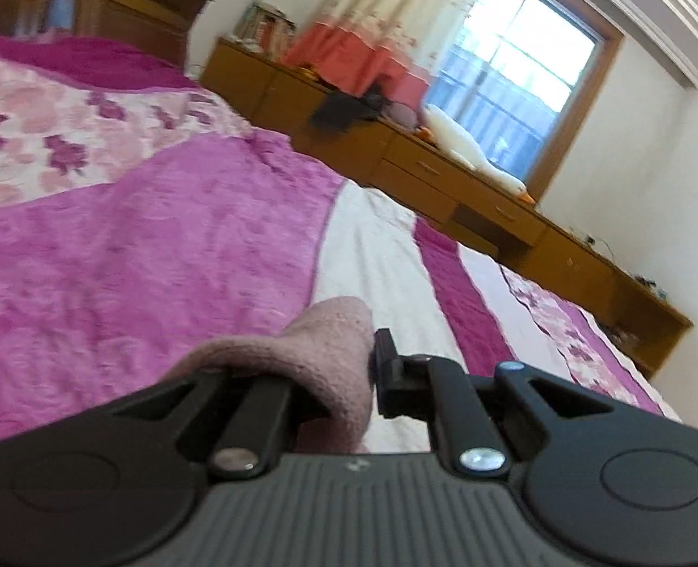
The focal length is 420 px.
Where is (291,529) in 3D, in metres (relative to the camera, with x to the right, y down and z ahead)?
(-0.007, 0.031, 0.047)

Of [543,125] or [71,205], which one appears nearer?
[71,205]

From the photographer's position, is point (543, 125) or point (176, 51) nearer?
point (176, 51)

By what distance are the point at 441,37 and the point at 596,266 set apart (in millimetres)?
1787

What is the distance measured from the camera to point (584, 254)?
2402mm

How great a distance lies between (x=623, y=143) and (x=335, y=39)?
7.357ft

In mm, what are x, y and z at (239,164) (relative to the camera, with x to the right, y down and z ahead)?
(-276, -292, 1003)

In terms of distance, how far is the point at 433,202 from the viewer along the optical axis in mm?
2418

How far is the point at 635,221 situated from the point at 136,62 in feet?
10.505

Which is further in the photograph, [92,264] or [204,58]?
[204,58]

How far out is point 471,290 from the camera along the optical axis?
1.110 metres

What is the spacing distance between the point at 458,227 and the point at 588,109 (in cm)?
139.8

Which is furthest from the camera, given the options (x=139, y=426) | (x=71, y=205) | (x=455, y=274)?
(x=455, y=274)

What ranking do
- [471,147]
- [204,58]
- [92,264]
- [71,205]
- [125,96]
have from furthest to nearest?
[471,147] → [204,58] → [125,96] → [71,205] → [92,264]

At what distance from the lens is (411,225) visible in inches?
53.47

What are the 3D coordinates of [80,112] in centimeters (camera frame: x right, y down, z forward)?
(-48.8, -29.3, 60.3)

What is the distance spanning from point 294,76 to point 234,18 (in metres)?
0.564

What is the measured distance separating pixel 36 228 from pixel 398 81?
2.402m

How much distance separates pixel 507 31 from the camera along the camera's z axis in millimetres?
2491

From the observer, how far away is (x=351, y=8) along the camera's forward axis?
7.172 ft

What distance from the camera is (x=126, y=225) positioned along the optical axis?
1.611 ft

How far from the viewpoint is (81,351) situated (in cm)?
31.4

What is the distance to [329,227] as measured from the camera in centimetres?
97.7
